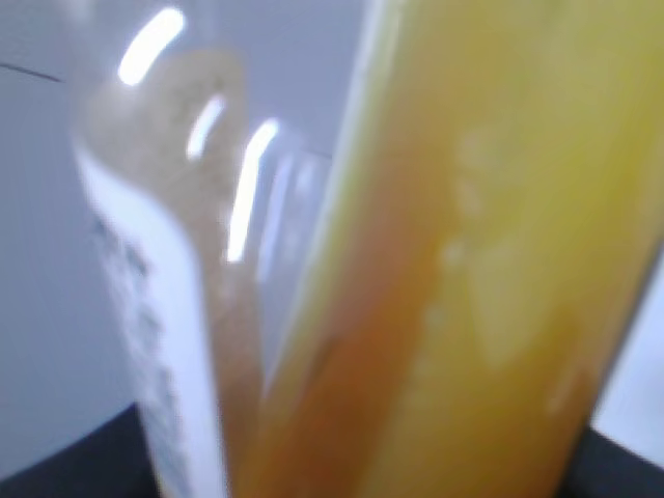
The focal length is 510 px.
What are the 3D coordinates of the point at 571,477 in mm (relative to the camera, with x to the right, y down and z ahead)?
(30, 31, 65)

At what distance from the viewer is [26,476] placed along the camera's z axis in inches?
2.54

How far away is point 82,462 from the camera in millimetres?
69

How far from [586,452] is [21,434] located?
14.10 inches

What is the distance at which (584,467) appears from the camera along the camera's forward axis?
6.8 cm

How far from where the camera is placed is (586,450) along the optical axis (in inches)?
2.85

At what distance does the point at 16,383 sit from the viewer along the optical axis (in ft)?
1.073

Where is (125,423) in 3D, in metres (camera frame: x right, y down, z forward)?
(-0.033, 0.030, 0.080)

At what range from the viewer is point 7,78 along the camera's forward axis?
30.9 centimetres

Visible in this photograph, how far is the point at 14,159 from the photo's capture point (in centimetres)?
31.3

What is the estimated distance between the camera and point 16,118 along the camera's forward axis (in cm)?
31.1

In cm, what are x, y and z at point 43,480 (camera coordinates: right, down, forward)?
(-3.6, 3.1, 6.3)

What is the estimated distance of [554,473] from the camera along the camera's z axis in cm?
6.7
